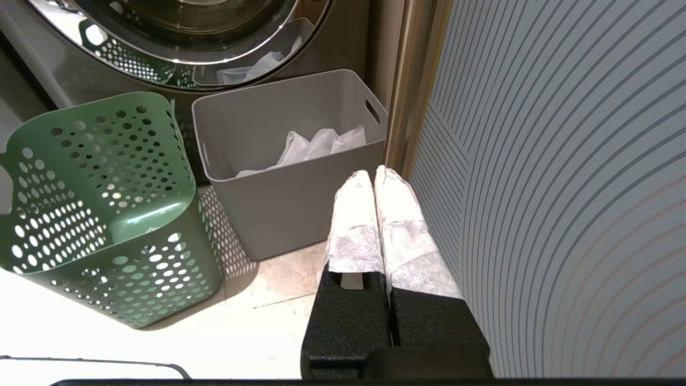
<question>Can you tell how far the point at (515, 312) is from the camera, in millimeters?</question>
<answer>~358 mm</answer>
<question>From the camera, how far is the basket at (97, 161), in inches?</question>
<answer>~28.2 in</answer>
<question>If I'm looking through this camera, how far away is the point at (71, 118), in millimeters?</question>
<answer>~648 mm</answer>
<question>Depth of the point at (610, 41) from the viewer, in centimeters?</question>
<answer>~21.7 cm</answer>
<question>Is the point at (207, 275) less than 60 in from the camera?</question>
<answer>yep</answer>
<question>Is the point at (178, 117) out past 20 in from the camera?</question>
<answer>yep</answer>
